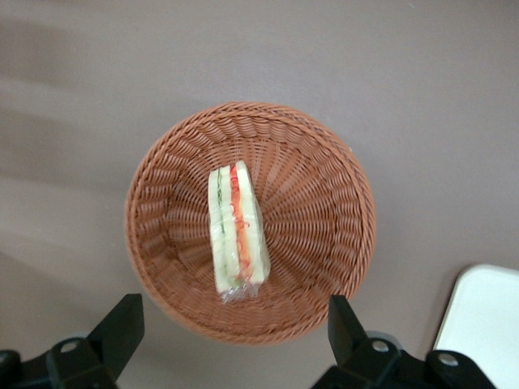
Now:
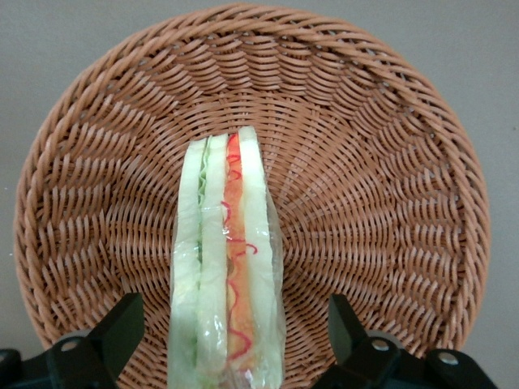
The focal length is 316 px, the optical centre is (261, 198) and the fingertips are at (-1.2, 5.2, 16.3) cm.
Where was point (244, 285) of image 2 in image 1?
[244, 241]
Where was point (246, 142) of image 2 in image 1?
[240, 170]
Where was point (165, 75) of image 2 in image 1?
[193, 139]
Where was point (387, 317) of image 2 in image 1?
[333, 258]
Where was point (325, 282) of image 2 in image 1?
[295, 241]
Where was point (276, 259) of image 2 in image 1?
[258, 228]
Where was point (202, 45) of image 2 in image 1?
[211, 123]
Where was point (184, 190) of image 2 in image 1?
[211, 199]
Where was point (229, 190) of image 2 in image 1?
[233, 197]
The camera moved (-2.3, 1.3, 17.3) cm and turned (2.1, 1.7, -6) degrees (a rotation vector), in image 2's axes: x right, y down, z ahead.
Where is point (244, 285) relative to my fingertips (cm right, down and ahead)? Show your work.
In image 1: (244, 241)
Lens distortion: small
Without the rotation = (244, 241) rotated by (-2.1, -1.7, 6) degrees = (229, 250)
Disparity in y = 250 − 285 = -35 px
Pixels from centre = 250 − 198 = 52 px
Depth = (focal length × move down − pixels from centre × move ahead) ÷ disparity = (316 × 1.3 − 52 × 17.3) ÷ (-35) = (410.8 − 899.6) ÷ (-35) = -488.8 ÷ (-35) = 14.0 cm
Right of the camera = (x − centre x) × depth ÷ focal length = (244 − 261) × 14.0 ÷ 316 = -0.8 cm
Down from the camera = (y − centre y) × depth ÷ focal length = (285 − 198) × 14.0 ÷ 316 = 3.9 cm
From the fingertips = (right, down, depth) − fingertips = (-0.8, 3.9, 14.0) − (-1.2, 5.2, 16.3) = (0.4, -1.3, -2.3) cm
Would closing now pinch that exact spot? maybe
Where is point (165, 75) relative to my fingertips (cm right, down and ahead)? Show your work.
In image 1: (193, 139)
Lens distortion: small
Without the rotation = (193, 139) rotated by (-2.1, -1.7, 6) degrees = (190, 143)
Disparity in y = 143 − 75 = 68 px
Pixels from centre = 143 − 198 = -55 px
Depth = (focal length × move down − pixels from centre × move ahead) ÷ disparity = (316 × 1.3 − (-55) × 17.3) ÷ 68 = (410.8 − (-951.5)) ÷ 68 = 1362.3 ÷ 68 = 20.0 cm
Right of the camera ≈ -6.2 cm
Down from the camera ≈ -7.9 cm
From the fingertips = (right, down, depth) − fingertips = (-6.2, -7.9, 20.0) − (-1.2, 5.2, 16.3) = (-5.0, -13.1, 3.7) cm
Would closing now pinch that exact spot? no
